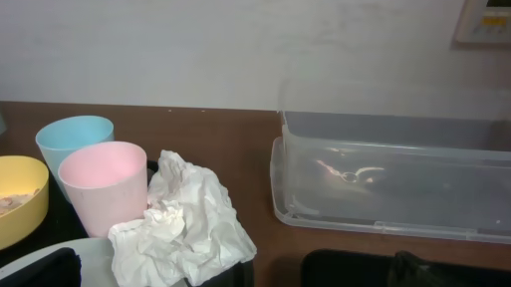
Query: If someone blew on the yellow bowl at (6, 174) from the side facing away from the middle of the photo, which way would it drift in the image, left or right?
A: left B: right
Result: B
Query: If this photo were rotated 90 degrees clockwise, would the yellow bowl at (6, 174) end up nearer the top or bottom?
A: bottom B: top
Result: B
